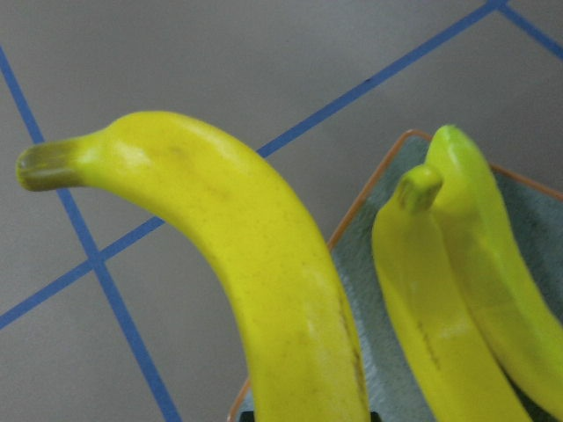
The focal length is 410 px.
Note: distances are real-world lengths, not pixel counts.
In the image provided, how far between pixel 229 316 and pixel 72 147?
18.1 cm

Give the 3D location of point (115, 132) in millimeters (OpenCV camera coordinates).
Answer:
(-57, -28, 141)

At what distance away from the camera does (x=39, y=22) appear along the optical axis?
0.421 m

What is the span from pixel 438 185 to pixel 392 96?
0.594 feet

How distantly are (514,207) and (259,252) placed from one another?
187 mm

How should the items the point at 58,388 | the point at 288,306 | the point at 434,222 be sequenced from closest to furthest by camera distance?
1. the point at 288,306
2. the point at 434,222
3. the point at 58,388

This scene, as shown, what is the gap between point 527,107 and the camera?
1.031 feet

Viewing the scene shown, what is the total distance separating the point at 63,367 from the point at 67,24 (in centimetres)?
33.1

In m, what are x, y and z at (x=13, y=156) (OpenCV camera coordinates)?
(-0.243, -0.050, 0.369)

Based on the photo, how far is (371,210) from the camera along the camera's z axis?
247mm

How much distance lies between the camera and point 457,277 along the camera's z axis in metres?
0.212

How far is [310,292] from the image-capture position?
0.114m

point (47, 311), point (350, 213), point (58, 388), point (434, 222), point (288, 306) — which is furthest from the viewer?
point (47, 311)

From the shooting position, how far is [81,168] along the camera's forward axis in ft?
0.474

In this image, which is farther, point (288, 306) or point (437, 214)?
point (437, 214)

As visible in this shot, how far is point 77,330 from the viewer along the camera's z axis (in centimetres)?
30.8

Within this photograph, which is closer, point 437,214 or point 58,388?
point 437,214

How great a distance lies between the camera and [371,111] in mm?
332

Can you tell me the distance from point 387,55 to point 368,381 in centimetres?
26.1

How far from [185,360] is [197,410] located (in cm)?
3.3

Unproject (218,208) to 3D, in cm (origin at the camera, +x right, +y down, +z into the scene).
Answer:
(-1.9, -0.1, 12.4)

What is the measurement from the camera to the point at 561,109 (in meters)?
0.310

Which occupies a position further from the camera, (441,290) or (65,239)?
(65,239)
